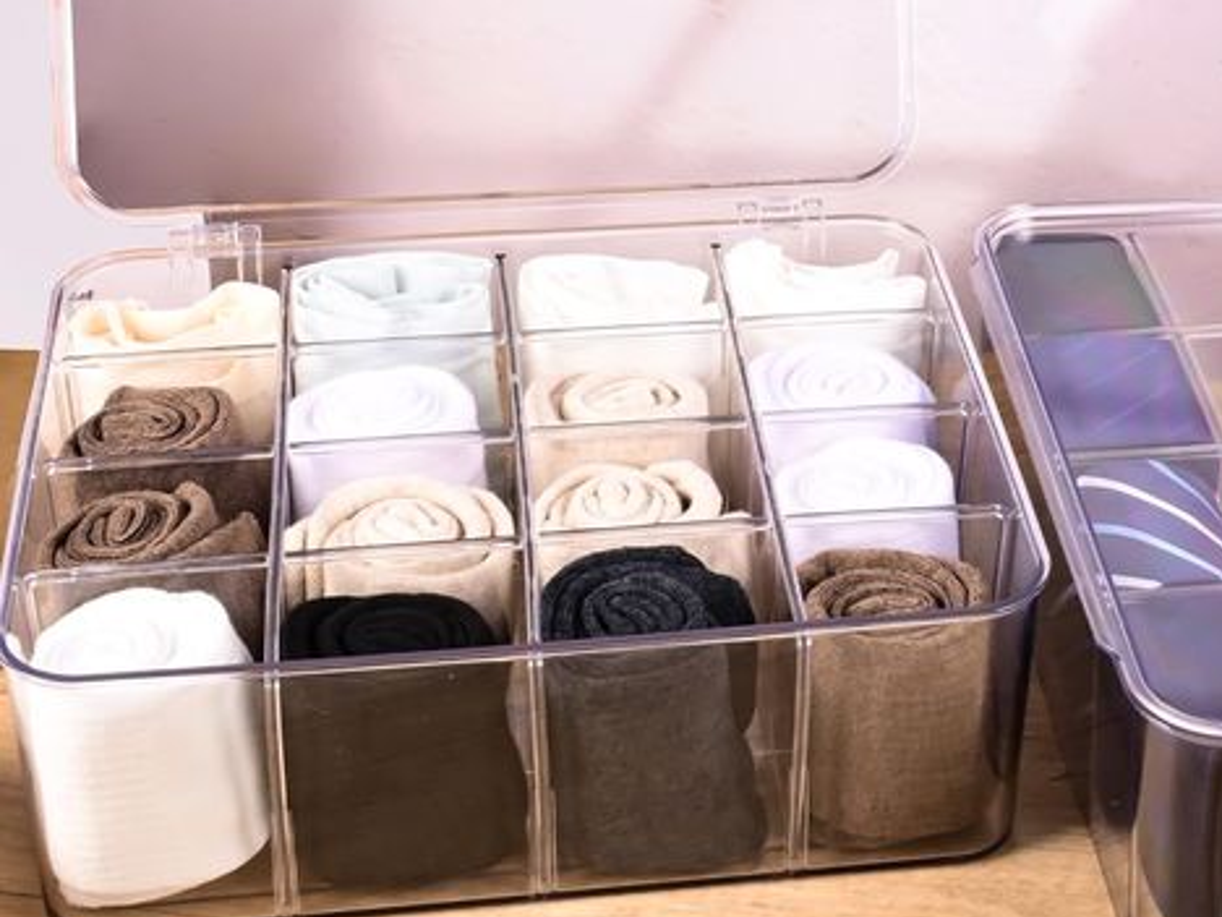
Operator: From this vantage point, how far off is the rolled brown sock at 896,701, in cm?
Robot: 124.4
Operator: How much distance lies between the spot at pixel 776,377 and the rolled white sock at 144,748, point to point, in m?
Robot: 0.274
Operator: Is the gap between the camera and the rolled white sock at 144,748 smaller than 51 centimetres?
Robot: no
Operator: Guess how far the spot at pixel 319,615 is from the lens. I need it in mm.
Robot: 1237
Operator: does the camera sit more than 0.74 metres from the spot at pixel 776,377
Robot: yes
